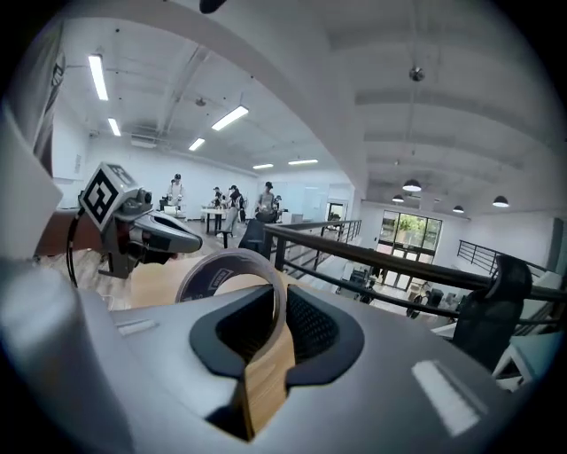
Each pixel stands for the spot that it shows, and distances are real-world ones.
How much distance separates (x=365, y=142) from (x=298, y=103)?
340.8 centimetres

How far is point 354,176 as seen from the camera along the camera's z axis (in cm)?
359.8

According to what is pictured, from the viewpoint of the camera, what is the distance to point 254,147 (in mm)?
5103

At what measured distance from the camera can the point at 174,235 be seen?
0.159 m

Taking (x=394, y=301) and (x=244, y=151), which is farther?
(x=244, y=151)

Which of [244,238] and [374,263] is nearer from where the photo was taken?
[374,263]

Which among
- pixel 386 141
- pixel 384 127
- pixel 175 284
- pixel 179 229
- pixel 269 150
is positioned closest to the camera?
pixel 179 229

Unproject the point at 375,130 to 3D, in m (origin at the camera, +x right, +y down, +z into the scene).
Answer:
(2.443, -2.492, 2.760)

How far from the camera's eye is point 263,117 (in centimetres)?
318.7

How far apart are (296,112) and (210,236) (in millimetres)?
4241

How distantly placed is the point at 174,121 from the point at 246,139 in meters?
2.631

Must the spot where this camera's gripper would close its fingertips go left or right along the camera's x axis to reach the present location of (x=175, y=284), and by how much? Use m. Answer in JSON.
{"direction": "left", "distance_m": 0.531}

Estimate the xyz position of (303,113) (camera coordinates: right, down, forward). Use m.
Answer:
(0.207, -1.176, 1.196)

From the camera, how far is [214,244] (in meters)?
3.577

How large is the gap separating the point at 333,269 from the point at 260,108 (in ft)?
14.036

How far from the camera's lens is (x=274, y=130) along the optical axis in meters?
3.811

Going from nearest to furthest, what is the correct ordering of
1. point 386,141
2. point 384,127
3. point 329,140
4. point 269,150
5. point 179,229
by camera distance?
1. point 179,229
2. point 329,140
3. point 384,127
4. point 386,141
5. point 269,150

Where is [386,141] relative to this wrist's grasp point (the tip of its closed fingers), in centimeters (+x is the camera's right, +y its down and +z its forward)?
(292.9, -239.6, 280.4)

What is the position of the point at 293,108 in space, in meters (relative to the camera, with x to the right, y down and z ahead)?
(0.098, -1.176, 1.123)

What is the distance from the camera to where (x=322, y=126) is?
1497 mm

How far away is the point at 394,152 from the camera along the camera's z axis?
3.284m

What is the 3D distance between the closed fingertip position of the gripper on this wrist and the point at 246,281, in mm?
694

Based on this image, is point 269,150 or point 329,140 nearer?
point 329,140

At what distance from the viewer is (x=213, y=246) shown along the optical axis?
134.72 inches

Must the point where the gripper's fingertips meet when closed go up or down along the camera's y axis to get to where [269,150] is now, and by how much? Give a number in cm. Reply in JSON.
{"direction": "up", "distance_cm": 316.7}

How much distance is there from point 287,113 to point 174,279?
158.03 inches

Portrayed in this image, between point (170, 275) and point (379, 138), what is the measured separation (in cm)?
492.4
